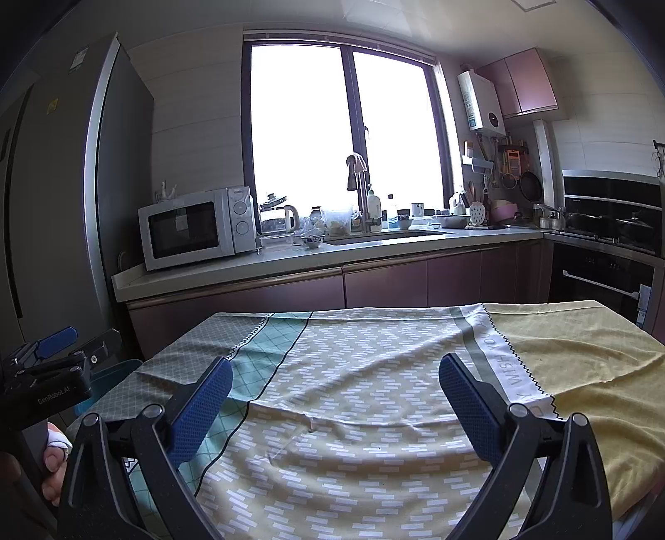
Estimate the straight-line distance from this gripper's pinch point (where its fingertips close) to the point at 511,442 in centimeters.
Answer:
9.4

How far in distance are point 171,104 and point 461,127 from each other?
189.7cm

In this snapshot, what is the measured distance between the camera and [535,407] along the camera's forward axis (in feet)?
0.604

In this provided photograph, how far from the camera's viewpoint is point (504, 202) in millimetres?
1497

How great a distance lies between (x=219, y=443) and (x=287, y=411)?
0.082m

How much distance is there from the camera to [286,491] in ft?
0.505

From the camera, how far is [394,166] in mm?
1522

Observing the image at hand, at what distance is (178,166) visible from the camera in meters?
0.996

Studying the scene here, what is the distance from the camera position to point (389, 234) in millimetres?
1328

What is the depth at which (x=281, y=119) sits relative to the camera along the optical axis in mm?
1226

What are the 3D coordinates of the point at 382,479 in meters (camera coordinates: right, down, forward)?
(0.039, 0.155, 0.162)

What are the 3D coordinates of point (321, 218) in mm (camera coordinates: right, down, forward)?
(-66, -354, 1274)

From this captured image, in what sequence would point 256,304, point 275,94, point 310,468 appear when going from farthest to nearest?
1. point 275,94
2. point 256,304
3. point 310,468

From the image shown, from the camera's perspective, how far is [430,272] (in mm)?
916

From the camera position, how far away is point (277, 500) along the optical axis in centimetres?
14.6

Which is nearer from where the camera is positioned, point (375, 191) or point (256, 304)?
point (256, 304)

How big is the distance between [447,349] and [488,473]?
0.210 metres

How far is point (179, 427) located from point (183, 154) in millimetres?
1364

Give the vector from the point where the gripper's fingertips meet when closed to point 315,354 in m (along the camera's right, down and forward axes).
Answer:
(-0.028, 0.062, 0.241)

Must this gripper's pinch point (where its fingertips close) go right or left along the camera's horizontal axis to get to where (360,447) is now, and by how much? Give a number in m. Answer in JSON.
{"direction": "right", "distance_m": 0.023}

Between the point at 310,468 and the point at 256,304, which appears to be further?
the point at 256,304

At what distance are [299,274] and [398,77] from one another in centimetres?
171.8

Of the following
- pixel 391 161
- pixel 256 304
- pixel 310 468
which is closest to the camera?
pixel 310 468

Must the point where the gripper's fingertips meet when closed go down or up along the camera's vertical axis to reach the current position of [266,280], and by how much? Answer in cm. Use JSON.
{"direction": "up", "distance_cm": 5.8}

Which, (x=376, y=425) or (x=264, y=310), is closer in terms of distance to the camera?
(x=376, y=425)

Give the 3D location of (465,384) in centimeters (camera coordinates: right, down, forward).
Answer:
(5.0, 3.7, 8.3)

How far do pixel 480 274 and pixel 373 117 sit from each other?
119.1 cm
